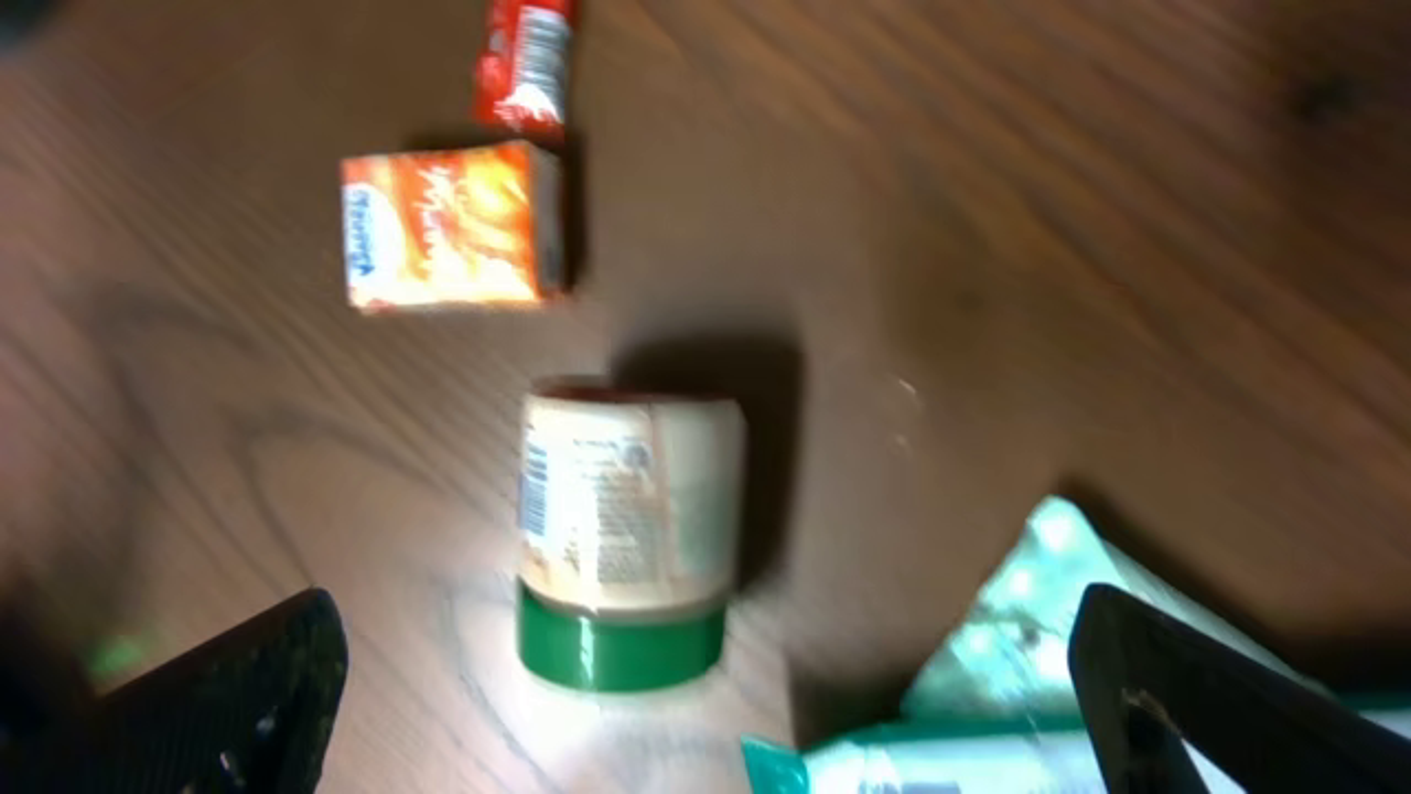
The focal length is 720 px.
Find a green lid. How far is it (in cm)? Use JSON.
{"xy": [596, 653], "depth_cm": 19.6}
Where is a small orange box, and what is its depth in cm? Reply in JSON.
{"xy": [453, 230], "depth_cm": 23.7}
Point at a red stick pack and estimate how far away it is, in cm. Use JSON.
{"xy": [521, 69], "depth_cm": 25.2}
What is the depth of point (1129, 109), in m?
0.219
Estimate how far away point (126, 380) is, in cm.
31.1
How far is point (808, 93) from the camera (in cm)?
24.0
